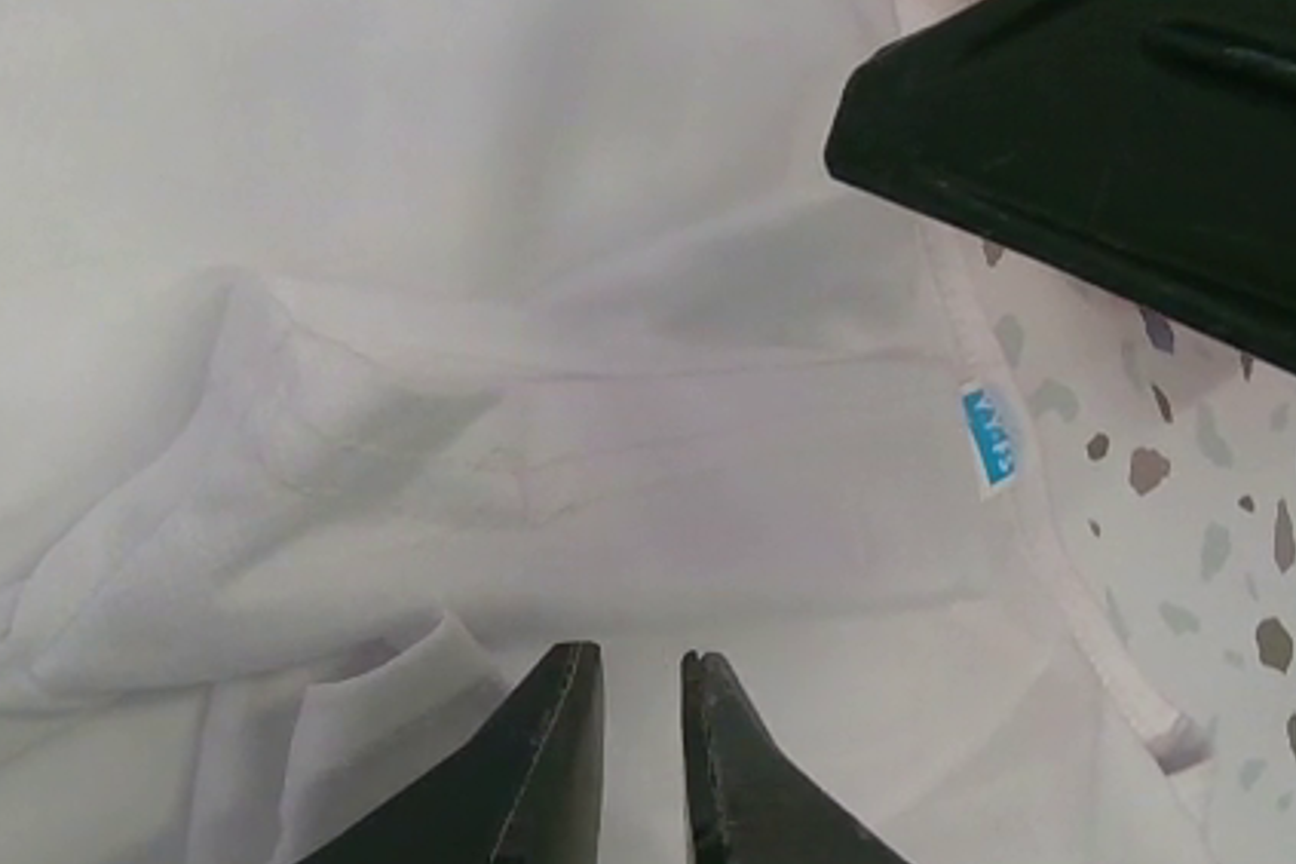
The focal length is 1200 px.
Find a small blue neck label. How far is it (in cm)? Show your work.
Location: (997, 445)
Edge pixels: (979, 388), (1004, 482)
Apparent size = √((1004 − 979)² + (482 − 388)²) = 97 px
True size ≈ 2.2 cm
Depth = focal length × true size / apparent size = 1200 × 2.2 / 97 = 27.2 cm
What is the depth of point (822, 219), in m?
0.224
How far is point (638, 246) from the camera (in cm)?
20.3
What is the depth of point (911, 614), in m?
0.236
